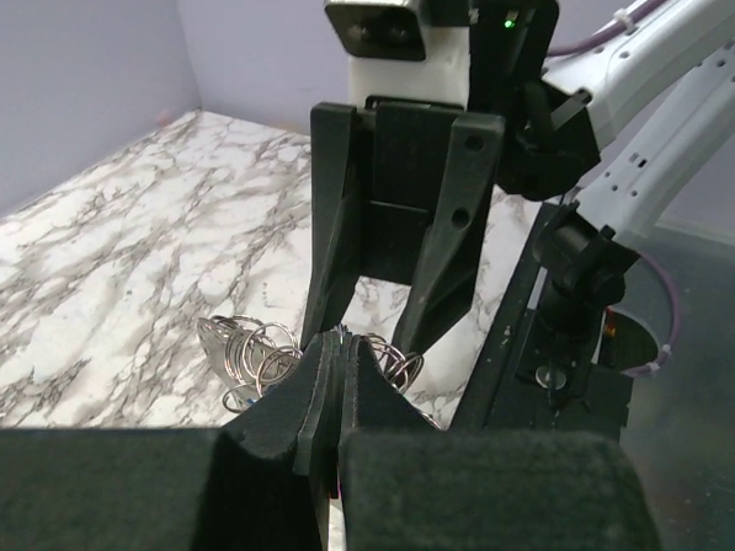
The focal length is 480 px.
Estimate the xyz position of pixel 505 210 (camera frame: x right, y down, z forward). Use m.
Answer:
(0.209, -0.098, 0.734)

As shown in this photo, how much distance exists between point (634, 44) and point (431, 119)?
0.19 m

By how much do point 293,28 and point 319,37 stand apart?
5.1 cm

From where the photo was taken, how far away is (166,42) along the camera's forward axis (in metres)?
0.89

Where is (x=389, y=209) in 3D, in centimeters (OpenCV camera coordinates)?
(1.2, -3.4, 25.4)

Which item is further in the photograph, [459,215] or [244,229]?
[244,229]

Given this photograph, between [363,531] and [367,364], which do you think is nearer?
[363,531]

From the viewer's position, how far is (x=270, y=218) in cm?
71.2

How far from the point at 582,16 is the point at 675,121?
0.966ft

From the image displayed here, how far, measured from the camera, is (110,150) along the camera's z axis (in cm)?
85.4

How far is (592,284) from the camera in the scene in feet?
1.49

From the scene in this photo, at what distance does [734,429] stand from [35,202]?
3.123 ft

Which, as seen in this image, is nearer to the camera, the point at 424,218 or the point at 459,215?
the point at 459,215

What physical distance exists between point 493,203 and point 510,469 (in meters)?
0.75

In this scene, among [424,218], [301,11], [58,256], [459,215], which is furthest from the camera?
[301,11]

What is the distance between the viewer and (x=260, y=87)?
0.93 meters

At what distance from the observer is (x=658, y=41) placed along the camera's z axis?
1.036 feet

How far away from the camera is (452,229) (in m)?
0.22

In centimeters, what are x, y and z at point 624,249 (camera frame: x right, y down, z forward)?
(23.6, -2.4, 44.2)

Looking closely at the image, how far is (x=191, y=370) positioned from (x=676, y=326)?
0.55m

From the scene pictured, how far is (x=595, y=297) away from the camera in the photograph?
464mm

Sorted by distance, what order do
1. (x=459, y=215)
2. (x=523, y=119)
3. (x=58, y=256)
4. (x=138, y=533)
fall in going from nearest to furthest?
(x=138, y=533)
(x=459, y=215)
(x=523, y=119)
(x=58, y=256)

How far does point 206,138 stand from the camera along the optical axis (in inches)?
35.25
